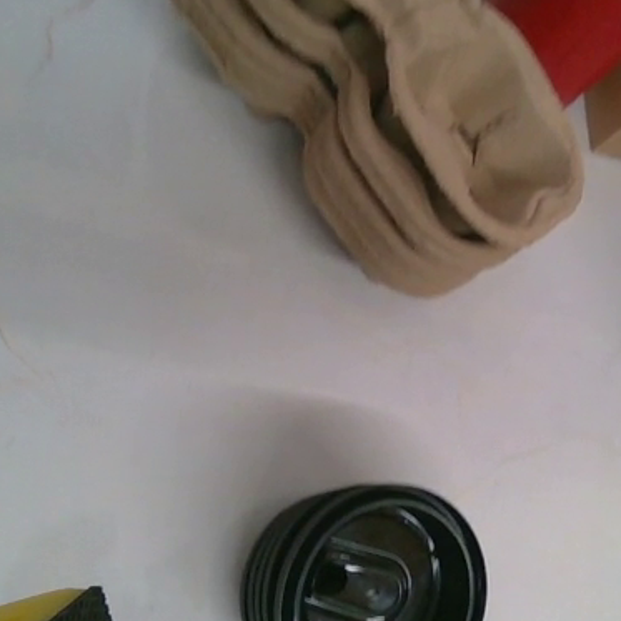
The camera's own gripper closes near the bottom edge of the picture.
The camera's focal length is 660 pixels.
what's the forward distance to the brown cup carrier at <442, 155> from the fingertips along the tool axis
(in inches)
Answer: 7.9 inches
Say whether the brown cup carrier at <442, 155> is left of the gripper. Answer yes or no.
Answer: no
